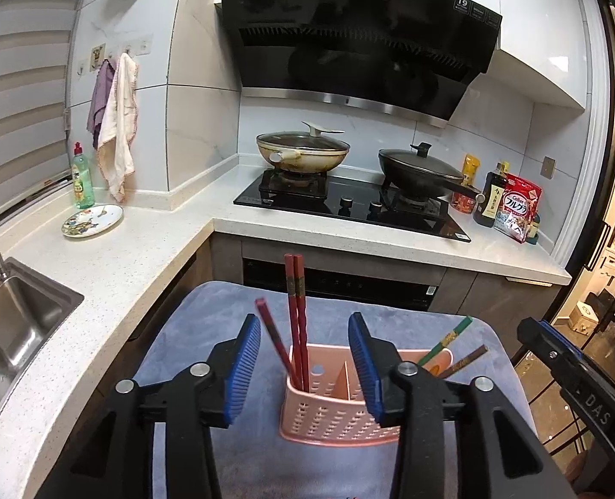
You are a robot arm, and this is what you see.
What's the distance to the surface at (310, 468) from the camera position in m? 0.247
Find the distance between the surface at (518, 346) and the pink holder at pixel (336, 417). (in m) 1.173
Along the viewing direction, how far away is the pink holder at pixel (336, 417) in m? 0.230
Distance of the surface at (194, 360) from the lens in m? 0.364
